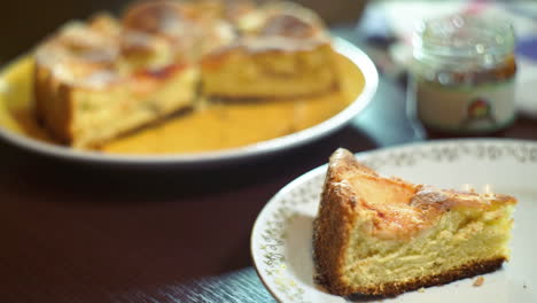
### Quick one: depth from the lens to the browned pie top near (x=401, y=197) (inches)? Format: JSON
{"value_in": 20.5}

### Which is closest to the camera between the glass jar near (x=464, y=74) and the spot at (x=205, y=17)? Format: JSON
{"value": "glass jar near (x=464, y=74)"}

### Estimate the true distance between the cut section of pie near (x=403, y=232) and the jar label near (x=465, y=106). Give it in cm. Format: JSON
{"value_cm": 17.8}

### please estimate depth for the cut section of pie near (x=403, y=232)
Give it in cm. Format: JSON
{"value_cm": 50.1}

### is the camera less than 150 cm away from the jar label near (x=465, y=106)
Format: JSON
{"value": true}

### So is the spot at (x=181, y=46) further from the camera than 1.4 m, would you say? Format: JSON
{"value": false}

